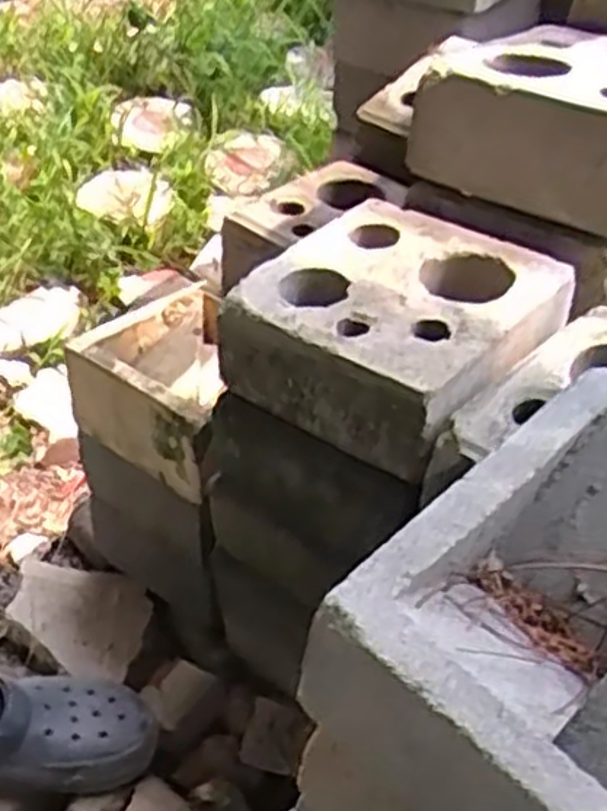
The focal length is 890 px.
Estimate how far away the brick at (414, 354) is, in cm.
69.4
